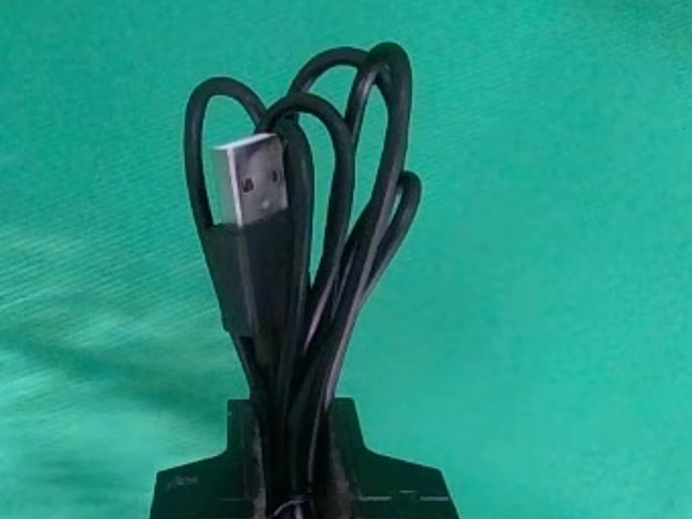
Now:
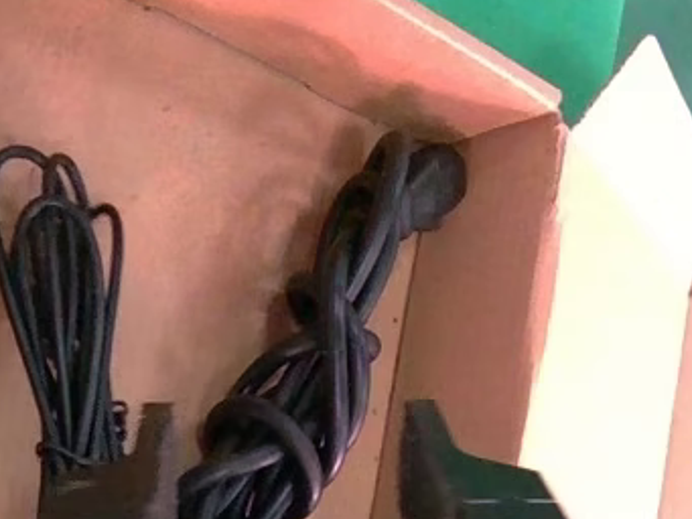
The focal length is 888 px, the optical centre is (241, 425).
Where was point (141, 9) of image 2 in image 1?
out of view
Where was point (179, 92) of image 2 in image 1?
out of view
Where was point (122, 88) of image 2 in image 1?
out of view
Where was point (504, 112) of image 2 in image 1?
out of view
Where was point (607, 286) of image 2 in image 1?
out of view
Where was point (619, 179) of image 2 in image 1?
out of view
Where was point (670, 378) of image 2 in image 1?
out of view
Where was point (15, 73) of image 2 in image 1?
out of view
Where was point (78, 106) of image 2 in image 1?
out of view
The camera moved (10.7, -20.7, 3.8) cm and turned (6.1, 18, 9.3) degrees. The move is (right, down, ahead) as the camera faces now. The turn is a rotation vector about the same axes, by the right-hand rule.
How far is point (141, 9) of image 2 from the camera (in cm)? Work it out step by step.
Same point in image 1: out of view, so can't triangulate
Depth by eye: about 23.4 cm
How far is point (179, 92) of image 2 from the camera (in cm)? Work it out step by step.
Same point in image 1: out of view, so can't triangulate
Depth by eye: about 24.1 cm
